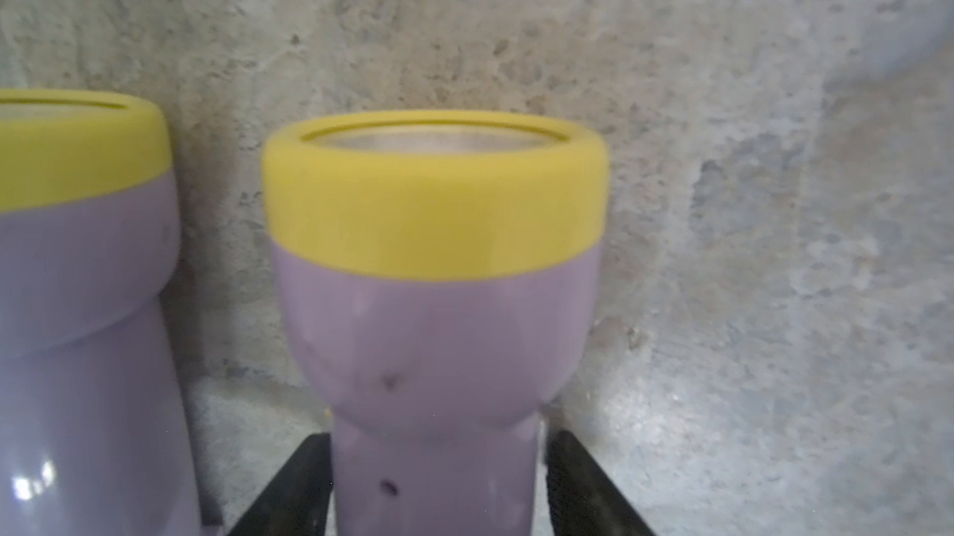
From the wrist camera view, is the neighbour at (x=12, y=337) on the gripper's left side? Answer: Yes
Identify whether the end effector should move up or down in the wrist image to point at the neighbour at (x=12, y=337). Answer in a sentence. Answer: Move up in the image.
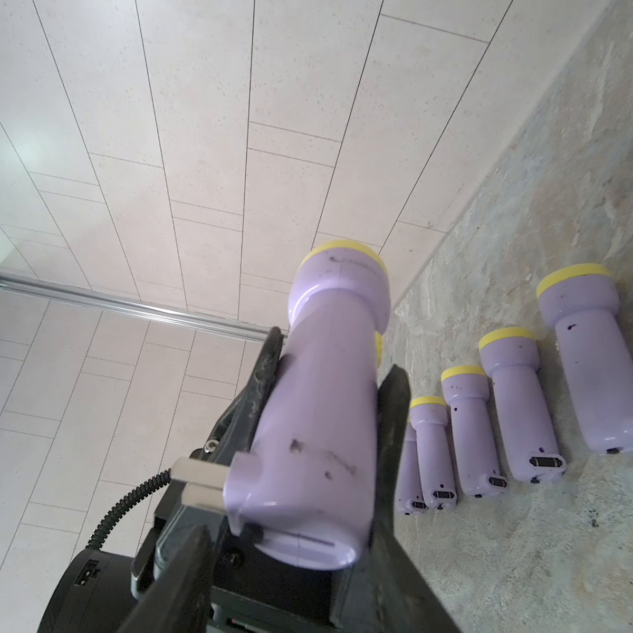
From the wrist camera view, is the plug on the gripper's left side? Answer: Yes
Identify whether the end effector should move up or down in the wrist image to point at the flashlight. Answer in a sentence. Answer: Move up in the image.
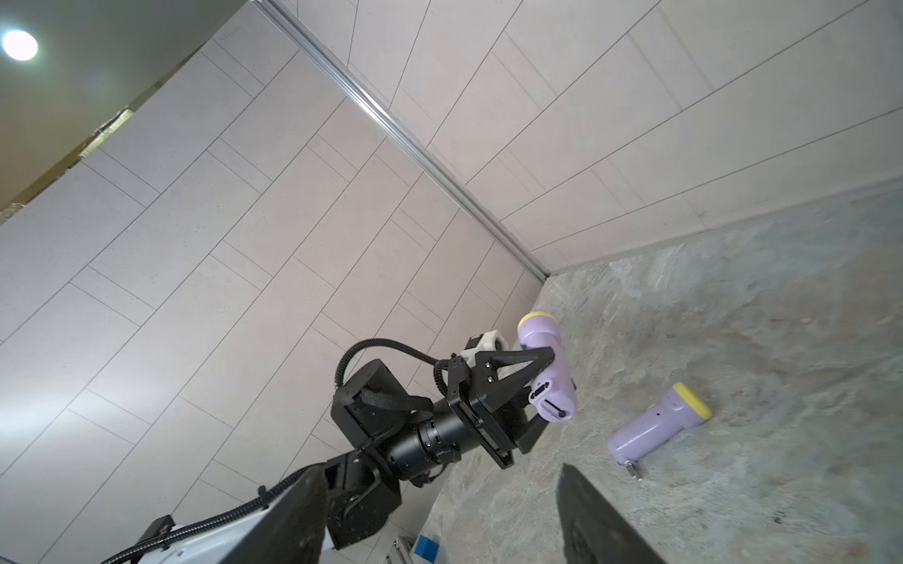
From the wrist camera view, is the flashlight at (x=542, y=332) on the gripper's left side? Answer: No
